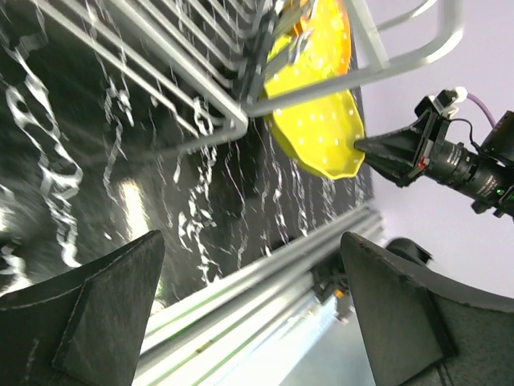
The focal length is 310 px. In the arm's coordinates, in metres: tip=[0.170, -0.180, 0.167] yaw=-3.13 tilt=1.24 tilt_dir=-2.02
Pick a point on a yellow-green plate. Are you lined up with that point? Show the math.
Yellow-green plate: at (317, 112)
Where the gripper would land if lowered vertically: (94, 236)
Error right in the picture ≈ 0.239 m
Error up in the picture ≈ 0.166 m
Picture right, in the arm's axes = (cos(yaw), sin(yaw)) = (cos(-3.13), sin(-3.13)) = (-1.000, -0.012)
Picture up, in the arm's axes = (-sin(yaw), cos(yaw)) = (0.012, -1.000)
Move = error right · picture right + error up · picture up = 0.239 · (-1.000, -0.012) + 0.166 · (0.012, -1.000) = (-0.237, -0.169) m
Goal = tip + move = (0.170, -0.180) + (-0.237, -0.169) = (-0.067, -0.349) m
Distance to move = √((-0.237)² + (-0.169)²) = 0.291 m
Lined up (within 0.02 m)? 0.291 ≥ 0.02, so no
